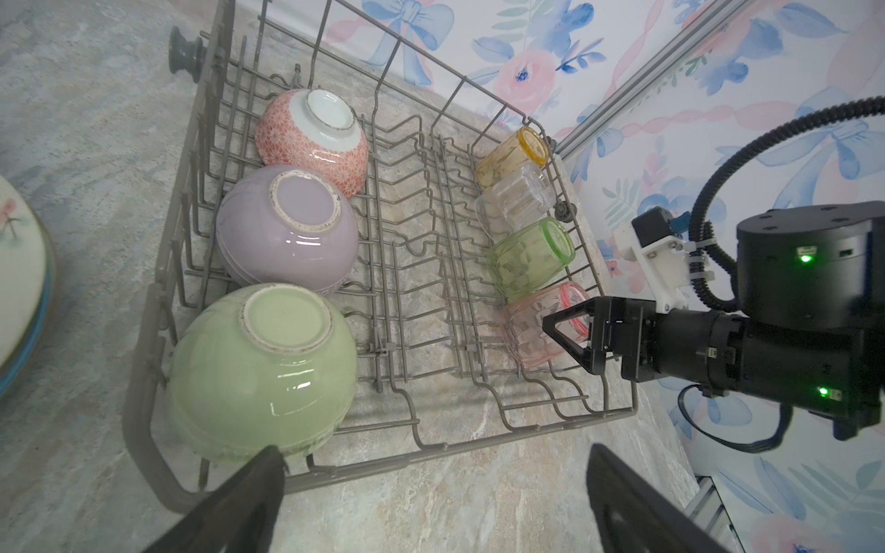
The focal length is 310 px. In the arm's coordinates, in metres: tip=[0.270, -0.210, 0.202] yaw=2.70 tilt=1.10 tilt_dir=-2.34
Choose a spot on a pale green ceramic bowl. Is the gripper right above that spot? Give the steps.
Pale green ceramic bowl: at (263, 373)
Spot straight below the gripper: (294, 474)
Offset right in the picture ≈ -0.045 m
Offset up in the picture ≈ 0.043 m
Picture right, in the arm's axes = (cos(yaw), sin(yaw)) = (cos(2.70), sin(2.70)) = (-0.904, 0.427)
Picture up, in the arm's axes = (-sin(yaw), cos(yaw)) = (-0.427, -0.904)
Move = offset right × picture right + offset up × picture up = -0.045 × (-0.904, 0.427) + 0.043 × (-0.427, -0.904) = (0.022, -0.058) m
Goal = tip + move = (0.270, -0.210) + (0.022, -0.058) = (0.292, -0.268) m
Length of the move = √(0.022² + (-0.058)²) = 0.062 m
Lined up (within 0.02 m)? 0.062 ≥ 0.02, so no
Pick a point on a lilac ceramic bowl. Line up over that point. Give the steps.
Lilac ceramic bowl: at (287, 229)
Spot straight below the gripper: (294, 474)
Offset right in the picture ≈ -0.052 m
Offset up in the picture ≈ 0.140 m
Picture right, in the arm's axes = (cos(yaw), sin(yaw)) = (cos(2.70), sin(2.70)) = (-0.904, 0.427)
Picture up, in the arm's axes = (-sin(yaw), cos(yaw)) = (-0.427, -0.904)
Move = offset right × picture right + offset up × picture up = -0.052 × (-0.904, 0.427) + 0.140 × (-0.427, -0.904) = (-0.013, -0.149) m
Goal = tip + move = (0.270, -0.210) + (-0.013, -0.149) = (0.257, -0.359) m
Length of the move = √((-0.013)² + (-0.149)²) = 0.150 m
Lined up already (within 0.02 m)? 0.150 ≥ 0.02, so no
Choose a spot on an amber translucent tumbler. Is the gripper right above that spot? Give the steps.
Amber translucent tumbler: at (512, 153)
Spot straight below the gripper: (294, 474)
Offset right in the picture ≈ 0.200 m
Offset up in the picture ≈ 0.378 m
Picture right, in the arm's axes = (cos(yaw), sin(yaw)) = (cos(2.70), sin(2.70)) = (-0.904, 0.427)
Picture up, in the arm's axes = (-sin(yaw), cos(yaw)) = (-0.427, -0.904)
Move = offset right × picture right + offset up × picture up = 0.200 × (-0.904, 0.427) + 0.378 × (-0.427, -0.904) = (-0.342, -0.256) m
Goal = tip + move = (0.270, -0.210) + (-0.342, -0.256) = (-0.072, -0.466) m
Length of the move = √((-0.342)² + (-0.256)²) = 0.427 m
Lined up (within 0.02 m)? 0.427 ≥ 0.02, so no
